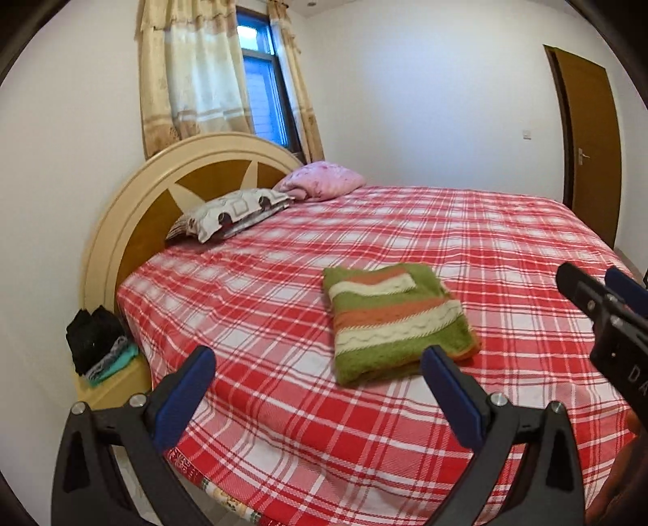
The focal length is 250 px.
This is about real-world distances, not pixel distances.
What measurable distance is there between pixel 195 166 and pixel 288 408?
4.394ft

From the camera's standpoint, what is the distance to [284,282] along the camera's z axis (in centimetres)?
61.3

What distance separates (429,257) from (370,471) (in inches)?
21.05

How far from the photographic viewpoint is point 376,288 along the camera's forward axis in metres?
0.460

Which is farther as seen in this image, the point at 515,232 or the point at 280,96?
the point at 280,96

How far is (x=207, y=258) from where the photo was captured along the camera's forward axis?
0.855 metres

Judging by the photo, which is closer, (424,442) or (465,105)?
(424,442)

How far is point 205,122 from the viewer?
1184 millimetres

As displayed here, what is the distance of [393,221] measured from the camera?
89.1 centimetres

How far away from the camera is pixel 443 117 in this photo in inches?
68.67

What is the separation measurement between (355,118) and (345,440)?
260.7 cm

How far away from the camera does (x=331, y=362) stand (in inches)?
13.73

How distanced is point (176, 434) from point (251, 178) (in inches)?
65.81

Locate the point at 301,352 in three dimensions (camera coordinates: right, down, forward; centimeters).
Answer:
(-2.4, 12.0, 37.6)

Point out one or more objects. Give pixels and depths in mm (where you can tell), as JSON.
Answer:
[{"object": "round headboard", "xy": [162, 189], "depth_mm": 1035}, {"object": "red plaid bedspread", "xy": [466, 242], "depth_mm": 628}, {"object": "folded knit garment", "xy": [395, 320], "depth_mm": 358}, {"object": "nightstand", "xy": [114, 382]}]

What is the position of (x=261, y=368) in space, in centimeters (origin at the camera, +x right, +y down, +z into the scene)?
(-8.4, 14.2, 35.6)

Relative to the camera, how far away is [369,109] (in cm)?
200.7

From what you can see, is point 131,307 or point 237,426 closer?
point 237,426
